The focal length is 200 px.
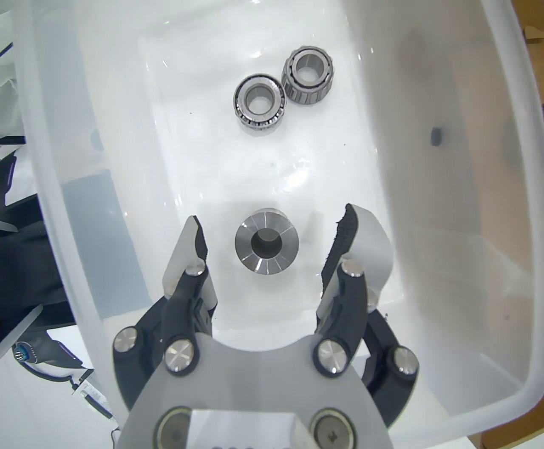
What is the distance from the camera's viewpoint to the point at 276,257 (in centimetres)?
11.5

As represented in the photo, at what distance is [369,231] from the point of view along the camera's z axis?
0.09 m

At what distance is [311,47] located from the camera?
136 millimetres

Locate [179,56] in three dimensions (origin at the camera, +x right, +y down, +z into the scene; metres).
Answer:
(-0.070, -0.131, 0.157)

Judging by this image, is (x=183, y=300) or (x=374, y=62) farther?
(x=374, y=62)

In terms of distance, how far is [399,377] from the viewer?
2.37 inches

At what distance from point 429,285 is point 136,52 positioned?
0.956ft

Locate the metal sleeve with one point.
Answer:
(266,245)

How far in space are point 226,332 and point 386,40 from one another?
0.25 metres

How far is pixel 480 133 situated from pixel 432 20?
0.06 m

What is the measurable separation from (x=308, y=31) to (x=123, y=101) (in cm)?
16.0

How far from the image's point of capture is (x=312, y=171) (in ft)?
0.52

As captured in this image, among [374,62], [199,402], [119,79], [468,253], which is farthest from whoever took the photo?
[119,79]

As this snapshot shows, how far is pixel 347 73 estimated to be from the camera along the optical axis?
0.15m

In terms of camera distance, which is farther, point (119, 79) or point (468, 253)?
point (119, 79)

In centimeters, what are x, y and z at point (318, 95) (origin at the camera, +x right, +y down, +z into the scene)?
(3.9, -9.0, 14.6)

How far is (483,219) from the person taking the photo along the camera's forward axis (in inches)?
3.48

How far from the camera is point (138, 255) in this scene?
176 mm

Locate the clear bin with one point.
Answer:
(63, 211)
